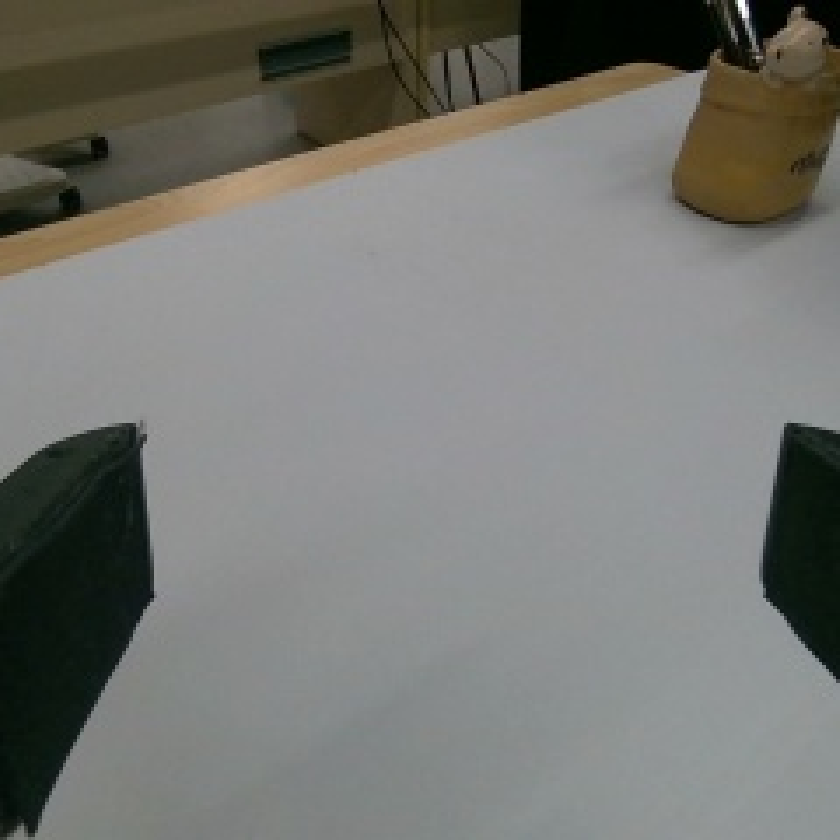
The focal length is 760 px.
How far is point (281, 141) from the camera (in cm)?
214.6
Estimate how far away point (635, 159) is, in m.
0.498
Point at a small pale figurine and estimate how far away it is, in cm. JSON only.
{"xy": [796, 43], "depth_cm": 36.0}
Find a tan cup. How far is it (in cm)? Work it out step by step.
Location: (757, 145)
Edges: (699, 107), (828, 150)
Size in the image = √((828 - 699)² + (150 - 107)²) = 136 px
Real size ≈ 7.3 cm
Distance = focal length · real size / size in the image = 760 · 7.3 / 136 = 40.8 cm
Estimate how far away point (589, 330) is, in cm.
35.1
